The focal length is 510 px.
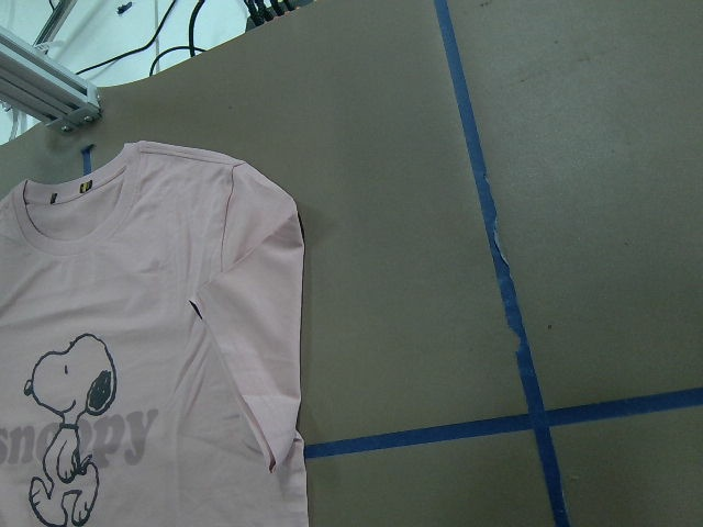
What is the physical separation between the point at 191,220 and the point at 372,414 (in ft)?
0.82

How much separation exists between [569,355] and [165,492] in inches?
13.28

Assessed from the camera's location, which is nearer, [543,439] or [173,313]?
[543,439]

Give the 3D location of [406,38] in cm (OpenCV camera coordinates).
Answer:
(4.7, -19.2, 43.8)

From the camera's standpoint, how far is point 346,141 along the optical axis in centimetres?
43.7

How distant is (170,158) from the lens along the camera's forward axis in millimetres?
509

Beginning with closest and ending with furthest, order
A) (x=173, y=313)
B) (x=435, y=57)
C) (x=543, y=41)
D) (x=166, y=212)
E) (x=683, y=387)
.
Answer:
(x=683, y=387), (x=543, y=41), (x=435, y=57), (x=173, y=313), (x=166, y=212)

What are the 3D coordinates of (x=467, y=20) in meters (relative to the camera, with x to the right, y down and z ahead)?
(0.095, -0.200, 0.420)

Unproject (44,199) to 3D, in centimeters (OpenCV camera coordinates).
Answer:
(-34.4, -7.0, 56.5)

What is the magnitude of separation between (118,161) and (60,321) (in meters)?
0.17

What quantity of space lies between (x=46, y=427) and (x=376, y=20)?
1.615ft

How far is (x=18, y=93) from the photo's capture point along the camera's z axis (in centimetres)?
50.3

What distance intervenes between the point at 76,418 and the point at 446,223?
0.39m

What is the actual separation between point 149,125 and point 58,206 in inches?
5.45

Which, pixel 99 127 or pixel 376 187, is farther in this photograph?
pixel 99 127

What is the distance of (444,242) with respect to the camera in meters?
0.38

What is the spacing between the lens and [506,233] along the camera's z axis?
36.7cm

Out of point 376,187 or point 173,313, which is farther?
point 173,313

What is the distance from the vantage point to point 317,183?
1.436ft

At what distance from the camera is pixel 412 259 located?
0.39 metres

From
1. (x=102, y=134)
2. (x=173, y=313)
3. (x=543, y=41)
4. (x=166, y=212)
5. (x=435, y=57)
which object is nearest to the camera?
(x=543, y=41)

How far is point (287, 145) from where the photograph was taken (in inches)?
18.12

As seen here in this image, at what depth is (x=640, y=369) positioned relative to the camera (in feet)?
1.04
